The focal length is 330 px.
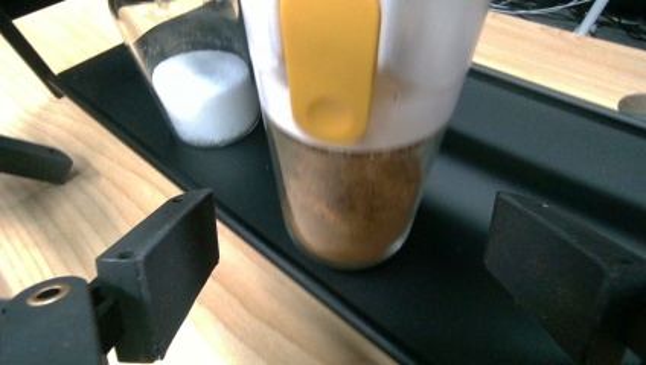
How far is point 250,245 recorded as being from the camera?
0.552ft

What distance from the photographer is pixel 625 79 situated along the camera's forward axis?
8.91 inches

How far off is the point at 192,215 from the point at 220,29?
0.392 feet

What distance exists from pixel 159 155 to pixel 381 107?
0.16 meters

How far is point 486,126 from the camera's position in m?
0.20

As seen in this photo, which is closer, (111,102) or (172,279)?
(172,279)

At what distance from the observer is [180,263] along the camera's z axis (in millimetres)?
76

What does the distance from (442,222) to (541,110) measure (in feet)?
0.36

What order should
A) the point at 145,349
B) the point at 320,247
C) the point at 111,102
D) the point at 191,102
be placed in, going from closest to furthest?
1. the point at 145,349
2. the point at 320,247
3. the point at 191,102
4. the point at 111,102

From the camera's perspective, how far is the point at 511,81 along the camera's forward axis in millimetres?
225

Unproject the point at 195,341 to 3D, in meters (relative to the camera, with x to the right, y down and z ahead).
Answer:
(-0.055, 0.070, 0.144)

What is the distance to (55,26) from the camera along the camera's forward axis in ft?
1.10

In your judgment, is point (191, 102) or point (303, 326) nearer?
point (303, 326)

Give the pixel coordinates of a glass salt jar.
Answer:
(201, 92)

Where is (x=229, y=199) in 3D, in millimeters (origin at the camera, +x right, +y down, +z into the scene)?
(-51, 10, 183)

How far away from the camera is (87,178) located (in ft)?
0.67

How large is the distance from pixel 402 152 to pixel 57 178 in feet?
0.68

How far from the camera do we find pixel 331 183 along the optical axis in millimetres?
110
